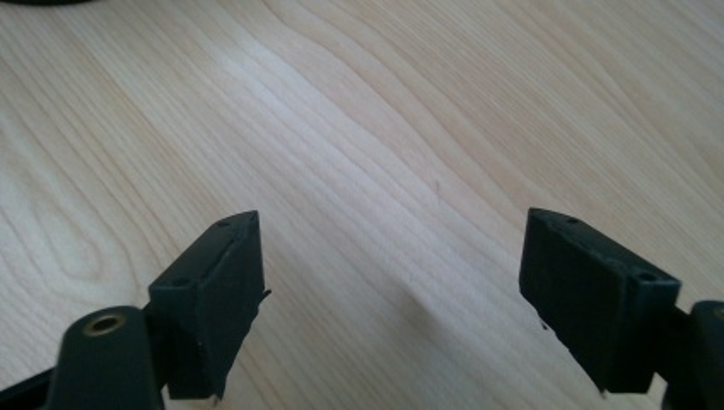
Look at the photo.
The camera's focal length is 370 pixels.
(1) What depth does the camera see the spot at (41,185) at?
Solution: Close to 0.113 metres.
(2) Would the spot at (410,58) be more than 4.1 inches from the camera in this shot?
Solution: Yes.
